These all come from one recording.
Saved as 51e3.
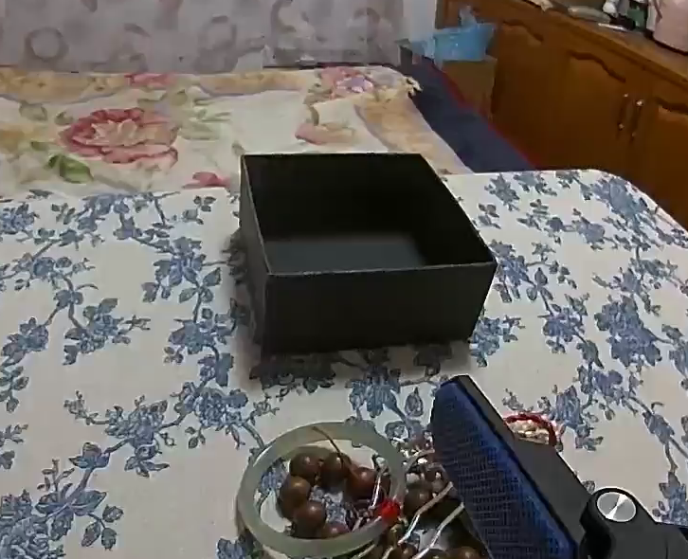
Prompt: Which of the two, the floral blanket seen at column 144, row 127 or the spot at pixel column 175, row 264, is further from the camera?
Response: The floral blanket seen at column 144, row 127.

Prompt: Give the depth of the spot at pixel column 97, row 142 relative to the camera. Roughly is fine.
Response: ~109 centimeters.

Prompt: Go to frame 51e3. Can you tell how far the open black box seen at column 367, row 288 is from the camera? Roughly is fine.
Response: ~30 centimeters.

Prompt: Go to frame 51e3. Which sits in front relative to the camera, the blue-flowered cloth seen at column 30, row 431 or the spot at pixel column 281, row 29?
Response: The blue-flowered cloth seen at column 30, row 431.

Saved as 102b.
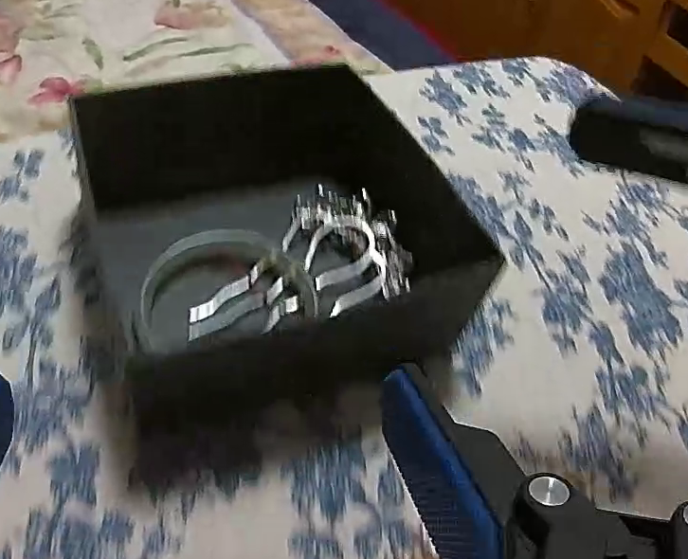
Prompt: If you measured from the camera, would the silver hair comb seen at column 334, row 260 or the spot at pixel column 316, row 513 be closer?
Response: The spot at pixel column 316, row 513.

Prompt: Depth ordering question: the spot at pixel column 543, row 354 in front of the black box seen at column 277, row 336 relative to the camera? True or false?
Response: False.

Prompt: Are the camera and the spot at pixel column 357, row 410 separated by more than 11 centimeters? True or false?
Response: True.

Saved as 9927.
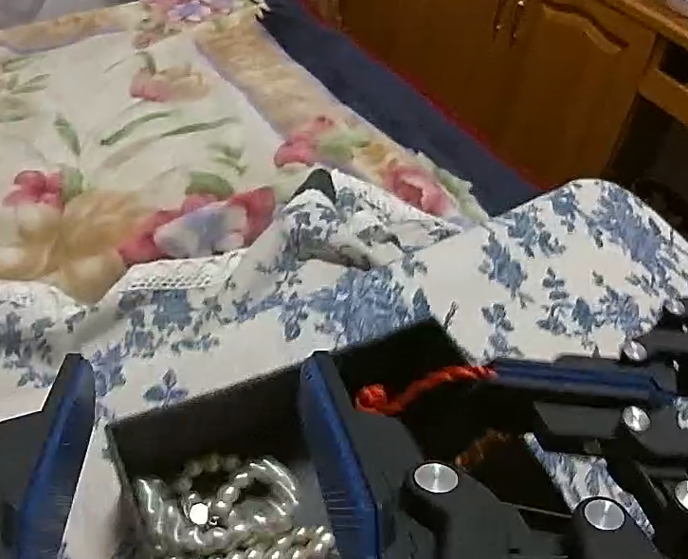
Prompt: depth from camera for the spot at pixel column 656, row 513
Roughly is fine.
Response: ~11 centimeters.

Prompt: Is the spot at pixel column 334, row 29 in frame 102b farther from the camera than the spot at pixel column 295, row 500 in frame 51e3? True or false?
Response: True.

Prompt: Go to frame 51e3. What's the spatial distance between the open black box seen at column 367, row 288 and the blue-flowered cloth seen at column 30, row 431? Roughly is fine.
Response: ~18 centimeters.

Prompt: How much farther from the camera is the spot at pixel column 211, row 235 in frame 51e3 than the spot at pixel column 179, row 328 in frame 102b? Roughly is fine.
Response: 18 centimeters.

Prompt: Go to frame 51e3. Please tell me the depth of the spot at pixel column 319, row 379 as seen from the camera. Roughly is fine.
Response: ~31 centimeters.

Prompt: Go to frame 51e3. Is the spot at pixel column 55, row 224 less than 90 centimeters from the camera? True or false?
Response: True.

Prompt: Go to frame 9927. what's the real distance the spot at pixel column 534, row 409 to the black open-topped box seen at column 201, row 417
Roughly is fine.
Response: ~11 centimeters.

